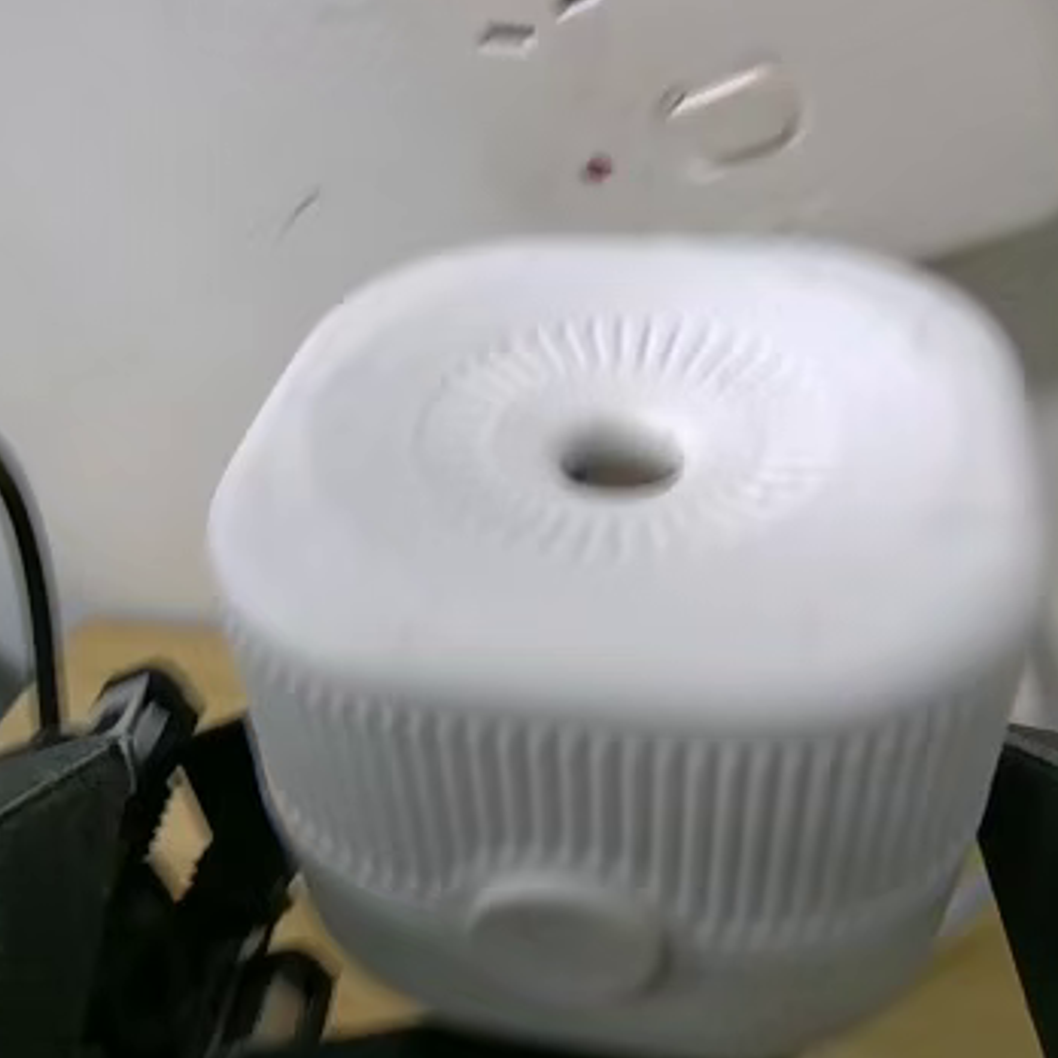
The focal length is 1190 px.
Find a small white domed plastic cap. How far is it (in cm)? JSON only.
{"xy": [627, 554], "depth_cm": 8.0}
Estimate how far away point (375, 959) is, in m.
0.098
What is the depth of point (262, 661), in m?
0.082
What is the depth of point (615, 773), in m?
0.075
